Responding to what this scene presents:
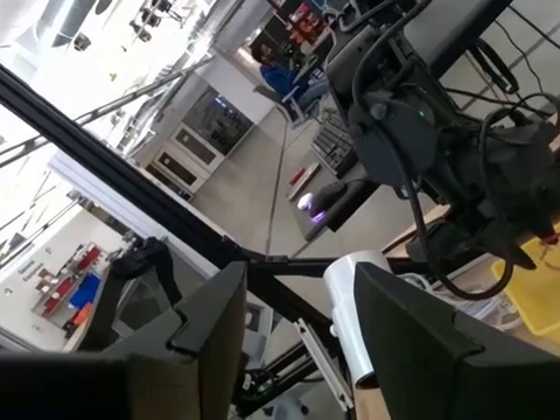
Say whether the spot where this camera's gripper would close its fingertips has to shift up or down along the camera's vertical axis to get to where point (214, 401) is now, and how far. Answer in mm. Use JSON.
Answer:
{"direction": "down", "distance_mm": 17}

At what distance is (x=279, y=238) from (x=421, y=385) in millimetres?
3765

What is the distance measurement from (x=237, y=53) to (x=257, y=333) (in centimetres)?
431.8

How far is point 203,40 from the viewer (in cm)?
490.9

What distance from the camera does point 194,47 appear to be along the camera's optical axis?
5.00 m

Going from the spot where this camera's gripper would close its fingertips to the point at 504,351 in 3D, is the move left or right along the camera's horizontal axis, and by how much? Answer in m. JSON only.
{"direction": "right", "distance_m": 0.028}

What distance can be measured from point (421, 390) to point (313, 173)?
45.71 inches

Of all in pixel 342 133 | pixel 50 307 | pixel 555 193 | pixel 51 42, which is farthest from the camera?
pixel 50 307

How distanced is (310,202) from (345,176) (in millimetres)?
115

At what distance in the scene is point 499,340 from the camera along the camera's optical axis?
63mm

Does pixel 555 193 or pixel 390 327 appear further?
pixel 555 193

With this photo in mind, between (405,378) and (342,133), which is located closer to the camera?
(405,378)

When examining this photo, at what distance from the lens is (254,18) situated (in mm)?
4911

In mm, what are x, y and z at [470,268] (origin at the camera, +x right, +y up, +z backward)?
(276, -85, -558)

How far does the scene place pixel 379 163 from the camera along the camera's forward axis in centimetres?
31.7

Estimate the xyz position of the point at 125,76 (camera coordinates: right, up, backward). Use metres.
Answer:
(-1.886, 1.627, -4.523)

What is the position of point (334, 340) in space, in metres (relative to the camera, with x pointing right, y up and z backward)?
(0.091, -0.221, -0.647)

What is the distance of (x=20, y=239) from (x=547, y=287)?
5424mm

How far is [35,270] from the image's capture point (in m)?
4.59

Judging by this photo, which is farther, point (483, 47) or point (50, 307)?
point (50, 307)

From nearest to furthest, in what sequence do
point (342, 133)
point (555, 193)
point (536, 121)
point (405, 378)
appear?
point (405, 378) < point (536, 121) < point (555, 193) < point (342, 133)

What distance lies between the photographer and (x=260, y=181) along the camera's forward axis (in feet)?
17.56

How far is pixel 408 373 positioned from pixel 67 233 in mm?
5419

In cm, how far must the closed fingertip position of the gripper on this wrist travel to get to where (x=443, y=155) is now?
26.0

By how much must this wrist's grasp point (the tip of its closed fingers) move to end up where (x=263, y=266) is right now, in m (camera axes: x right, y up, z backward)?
(-0.034, -0.071, -0.492)

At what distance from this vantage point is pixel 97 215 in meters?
4.89

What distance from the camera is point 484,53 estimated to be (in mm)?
1248
